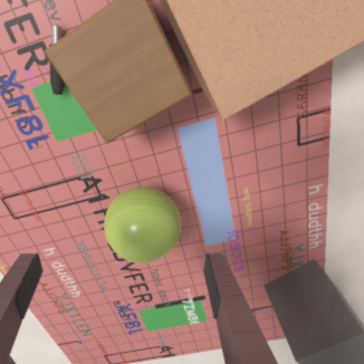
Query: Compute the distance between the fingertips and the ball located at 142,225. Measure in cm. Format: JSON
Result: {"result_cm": 7.0}
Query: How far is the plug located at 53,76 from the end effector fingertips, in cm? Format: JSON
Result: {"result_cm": 12.9}
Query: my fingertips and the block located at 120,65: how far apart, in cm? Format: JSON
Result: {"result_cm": 9.2}
